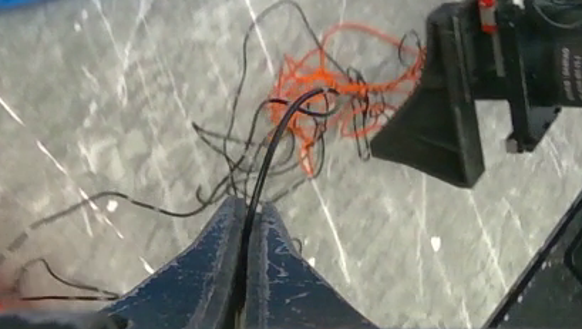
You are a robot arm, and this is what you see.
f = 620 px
| greater camera distance (pixel (x=269, y=269), pixel (x=259, y=117)) | Pixel (x=259, y=117). |
| pixel (x=467, y=210) depth from viewpoint | 498 mm. |
| range to pixel (x=256, y=14) | 458 mm. |
| farther from lens, pixel (x=140, y=322) or pixel (x=291, y=165) | Pixel (x=291, y=165). |
| measured distance pixel (x=269, y=269) to pixel (x=256, y=14) | 383 mm. |
| true distance pixel (x=140, y=322) to pixel (x=291, y=165) | 371 mm. |
| pixel (x=306, y=141) depth value | 454 mm. |
